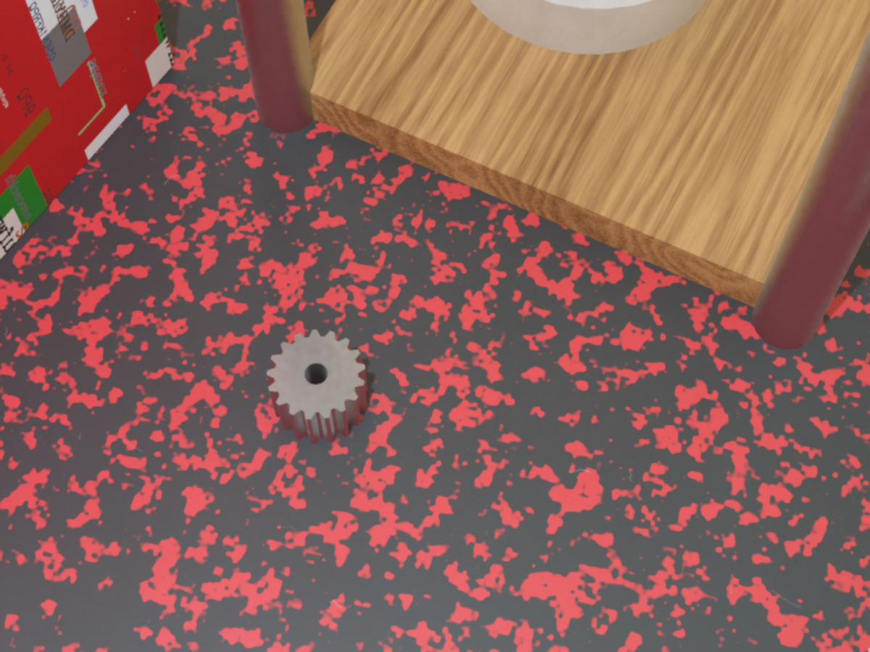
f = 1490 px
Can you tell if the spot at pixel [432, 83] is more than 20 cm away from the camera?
yep
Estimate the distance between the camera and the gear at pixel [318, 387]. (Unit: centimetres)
roughly 43.8 cm
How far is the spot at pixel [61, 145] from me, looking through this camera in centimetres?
roughly 47.7 cm
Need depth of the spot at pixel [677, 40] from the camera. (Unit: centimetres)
roughly 49.8 cm
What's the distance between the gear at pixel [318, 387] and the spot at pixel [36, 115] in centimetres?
roughly 12.2 cm
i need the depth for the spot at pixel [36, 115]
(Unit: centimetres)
roughly 45.5 cm
